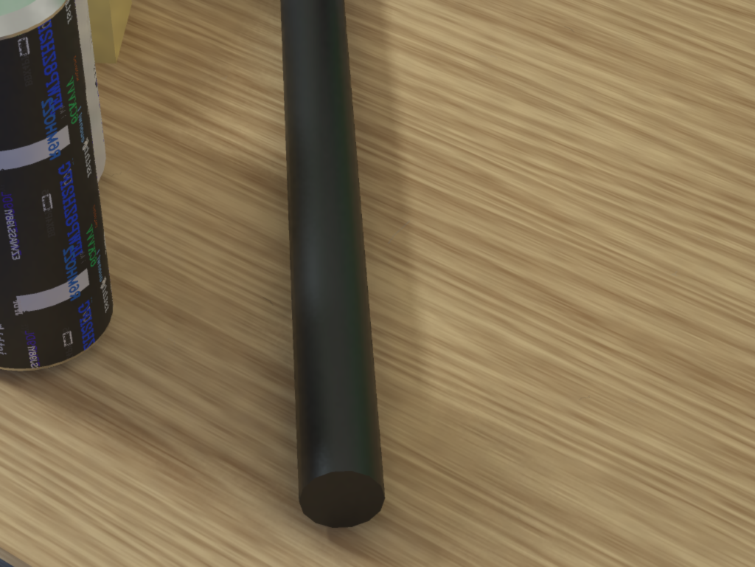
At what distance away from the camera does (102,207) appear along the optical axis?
666 millimetres

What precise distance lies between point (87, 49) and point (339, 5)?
0.125 meters

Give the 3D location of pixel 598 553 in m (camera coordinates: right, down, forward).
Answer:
(0.064, 0.078, 0.549)

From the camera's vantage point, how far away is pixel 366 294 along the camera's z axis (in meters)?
0.608

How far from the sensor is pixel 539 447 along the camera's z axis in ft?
1.905

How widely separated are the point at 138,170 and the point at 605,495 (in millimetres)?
219

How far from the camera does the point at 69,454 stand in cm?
57.8

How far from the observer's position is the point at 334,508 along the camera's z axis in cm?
54.9

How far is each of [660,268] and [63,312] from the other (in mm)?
202

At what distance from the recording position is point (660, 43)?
2.429ft

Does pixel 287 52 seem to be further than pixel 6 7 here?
Yes

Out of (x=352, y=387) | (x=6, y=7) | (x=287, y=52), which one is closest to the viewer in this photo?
(x=6, y=7)

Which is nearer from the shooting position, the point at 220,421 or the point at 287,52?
the point at 220,421

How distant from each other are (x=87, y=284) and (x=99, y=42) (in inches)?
6.40

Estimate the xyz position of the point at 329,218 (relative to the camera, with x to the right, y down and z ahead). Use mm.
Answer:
(-16, -21, 622)

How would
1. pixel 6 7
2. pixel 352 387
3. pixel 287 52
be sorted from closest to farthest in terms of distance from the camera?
1. pixel 6 7
2. pixel 352 387
3. pixel 287 52

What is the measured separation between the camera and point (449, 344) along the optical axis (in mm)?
614

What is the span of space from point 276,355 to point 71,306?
6.8cm

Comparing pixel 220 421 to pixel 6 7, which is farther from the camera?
pixel 220 421

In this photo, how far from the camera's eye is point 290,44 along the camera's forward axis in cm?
70.3

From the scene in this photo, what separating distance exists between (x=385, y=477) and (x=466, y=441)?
29mm

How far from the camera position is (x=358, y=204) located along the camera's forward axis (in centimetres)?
63.8

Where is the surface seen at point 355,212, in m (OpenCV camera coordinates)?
(-0.007, -0.024, 0.632)
